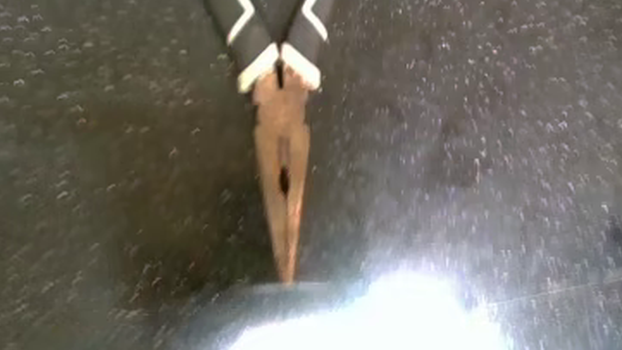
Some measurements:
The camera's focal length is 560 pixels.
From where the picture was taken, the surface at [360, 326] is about 8.0 inches away.
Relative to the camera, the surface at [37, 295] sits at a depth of 7.4 inches.
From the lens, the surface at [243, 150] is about 7.9 inches away.
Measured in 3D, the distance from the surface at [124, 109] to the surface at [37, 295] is 2.8 inches.
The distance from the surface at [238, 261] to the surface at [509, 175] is 4.2 inches.
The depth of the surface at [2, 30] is 7.6 inches.
